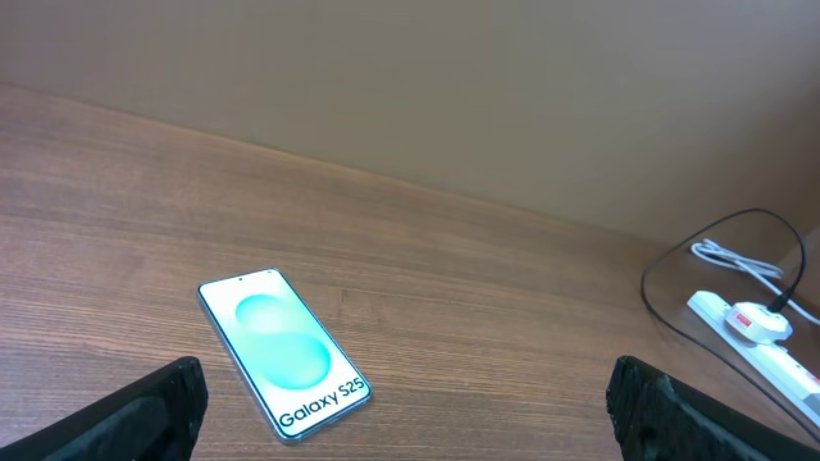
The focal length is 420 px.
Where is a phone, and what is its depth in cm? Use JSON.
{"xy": [309, 384], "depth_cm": 27.8}
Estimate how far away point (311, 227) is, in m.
0.45
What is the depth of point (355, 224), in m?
0.49
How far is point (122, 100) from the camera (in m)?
0.53
